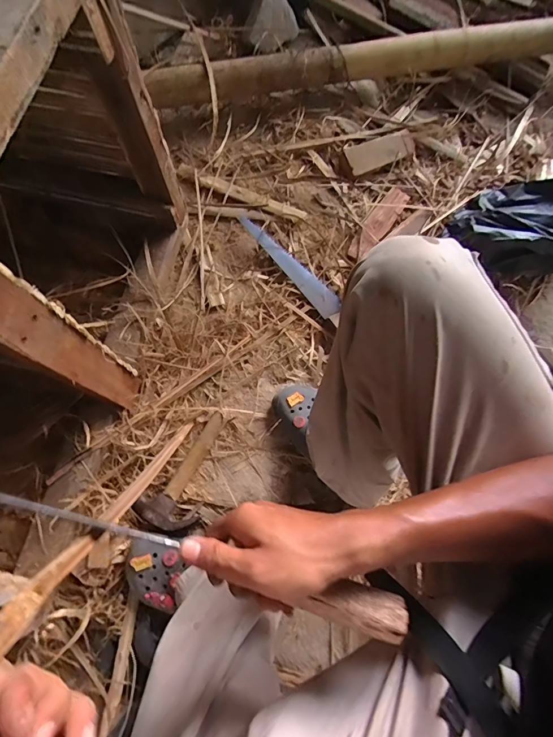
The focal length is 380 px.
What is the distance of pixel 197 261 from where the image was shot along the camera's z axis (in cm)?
78.1

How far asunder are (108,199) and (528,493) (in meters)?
0.810

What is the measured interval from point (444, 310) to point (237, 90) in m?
0.840

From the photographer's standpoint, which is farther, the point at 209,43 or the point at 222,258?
the point at 209,43

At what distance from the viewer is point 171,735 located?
1.168 ft

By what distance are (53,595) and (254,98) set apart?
108.2 centimetres

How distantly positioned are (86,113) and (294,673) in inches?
38.65

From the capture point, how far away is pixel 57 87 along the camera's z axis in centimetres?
57.1

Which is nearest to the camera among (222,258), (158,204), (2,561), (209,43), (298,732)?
(298,732)

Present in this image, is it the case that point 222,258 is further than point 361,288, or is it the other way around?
point 222,258

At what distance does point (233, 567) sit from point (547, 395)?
1.022ft

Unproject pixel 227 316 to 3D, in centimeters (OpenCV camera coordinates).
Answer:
(-9.9, -10.4, 76.7)

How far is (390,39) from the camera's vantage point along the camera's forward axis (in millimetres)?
913

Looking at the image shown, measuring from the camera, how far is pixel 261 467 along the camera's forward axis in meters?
0.708

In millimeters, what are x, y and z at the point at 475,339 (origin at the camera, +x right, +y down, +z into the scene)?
(167, -24, 319)

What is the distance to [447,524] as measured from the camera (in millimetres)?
288

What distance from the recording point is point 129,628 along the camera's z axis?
59.9 centimetres

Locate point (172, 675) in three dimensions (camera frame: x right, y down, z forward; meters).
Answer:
(-0.122, 0.362, 0.449)

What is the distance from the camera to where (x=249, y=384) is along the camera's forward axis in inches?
29.25

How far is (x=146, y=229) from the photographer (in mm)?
758

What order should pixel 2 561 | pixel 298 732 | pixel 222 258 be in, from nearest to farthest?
pixel 298 732
pixel 2 561
pixel 222 258

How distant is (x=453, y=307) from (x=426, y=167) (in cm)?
74.9

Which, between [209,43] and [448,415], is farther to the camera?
[209,43]
